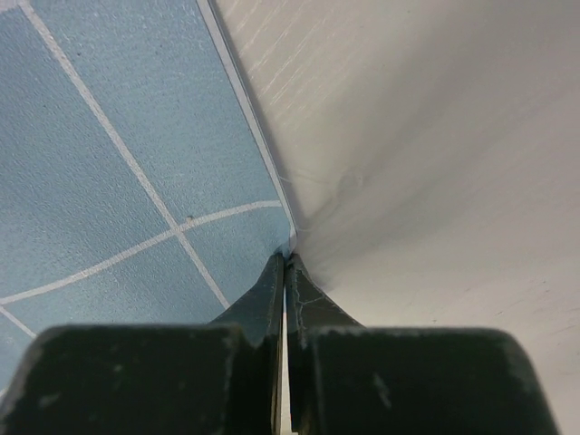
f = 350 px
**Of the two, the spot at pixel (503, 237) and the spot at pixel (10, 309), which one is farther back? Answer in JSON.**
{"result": "spot at pixel (10, 309)"}

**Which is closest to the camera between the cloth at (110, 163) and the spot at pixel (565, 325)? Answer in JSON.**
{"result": "cloth at (110, 163)"}

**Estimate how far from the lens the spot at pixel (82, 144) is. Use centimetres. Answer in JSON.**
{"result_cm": 11.6}

